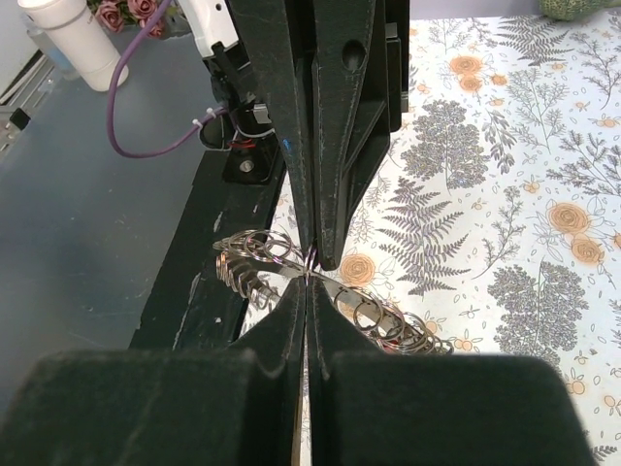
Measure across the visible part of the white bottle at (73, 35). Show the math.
True size ≈ 7.5 cm
Edges: (59, 48), (94, 17)
Size in the image = √((94 − 59)² + (48 − 17)²) = 47 px
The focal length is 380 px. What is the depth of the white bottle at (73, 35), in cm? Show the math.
Depth = focal length × true size ÷ size in the image = 380 × 7.5 ÷ 47 = 60.6 cm
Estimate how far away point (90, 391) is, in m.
0.032
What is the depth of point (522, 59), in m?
0.545
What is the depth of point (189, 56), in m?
0.691
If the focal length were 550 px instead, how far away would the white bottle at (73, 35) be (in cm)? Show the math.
Depth = focal length × true size ÷ size in the image = 550 × 7.5 ÷ 47 = 87.8 cm
